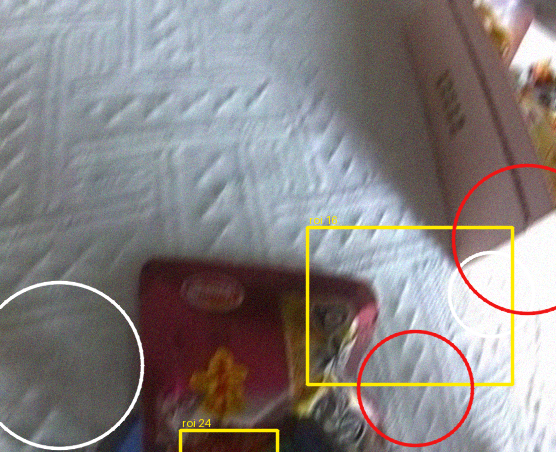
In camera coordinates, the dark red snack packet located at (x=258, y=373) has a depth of 0.153 m.
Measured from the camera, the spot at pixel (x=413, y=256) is 0.249 m away.
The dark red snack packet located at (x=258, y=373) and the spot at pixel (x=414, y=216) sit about 0.146 m from each other.
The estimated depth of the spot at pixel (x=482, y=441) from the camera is 0.219 m.
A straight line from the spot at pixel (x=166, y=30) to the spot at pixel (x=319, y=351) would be 0.183 m long.
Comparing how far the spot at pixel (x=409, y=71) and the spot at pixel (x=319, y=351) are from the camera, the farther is the spot at pixel (x=409, y=71).
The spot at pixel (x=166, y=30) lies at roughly 0.249 m from the camera.
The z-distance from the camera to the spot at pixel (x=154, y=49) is 0.239 m.
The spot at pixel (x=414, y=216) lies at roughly 0.263 m from the camera.
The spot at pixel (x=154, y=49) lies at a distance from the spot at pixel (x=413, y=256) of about 0.165 m.
